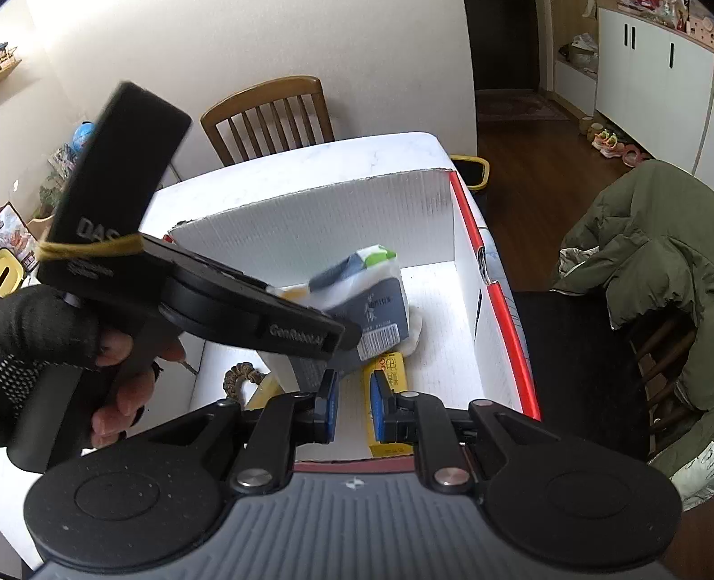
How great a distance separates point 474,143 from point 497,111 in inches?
49.30

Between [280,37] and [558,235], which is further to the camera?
[558,235]

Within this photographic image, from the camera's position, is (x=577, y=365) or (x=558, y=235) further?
(x=558, y=235)

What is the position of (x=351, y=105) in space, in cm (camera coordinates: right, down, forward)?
(-1.9, -69.1, 113.1)

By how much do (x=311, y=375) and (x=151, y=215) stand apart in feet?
1.895

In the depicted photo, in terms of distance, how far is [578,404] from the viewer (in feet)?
1.554

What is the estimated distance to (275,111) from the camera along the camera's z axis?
1.058 metres

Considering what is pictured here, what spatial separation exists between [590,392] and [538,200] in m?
1.264

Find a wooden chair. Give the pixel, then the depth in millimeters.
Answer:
[271,115], 1078 millimeters

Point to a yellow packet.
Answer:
(393, 371)

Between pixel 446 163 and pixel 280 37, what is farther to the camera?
pixel 280 37

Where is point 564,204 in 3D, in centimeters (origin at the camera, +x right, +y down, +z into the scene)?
(102.9, -43.0, 140.6)

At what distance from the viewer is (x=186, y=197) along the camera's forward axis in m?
0.580

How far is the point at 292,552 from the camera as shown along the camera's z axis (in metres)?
0.037

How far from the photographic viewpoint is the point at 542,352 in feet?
1.807

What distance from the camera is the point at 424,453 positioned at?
64 mm

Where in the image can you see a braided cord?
[240, 375]

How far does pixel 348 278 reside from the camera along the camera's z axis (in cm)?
21.5

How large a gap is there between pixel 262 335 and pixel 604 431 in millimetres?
604

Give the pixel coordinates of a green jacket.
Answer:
[648,249]

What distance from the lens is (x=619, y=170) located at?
149.2 cm
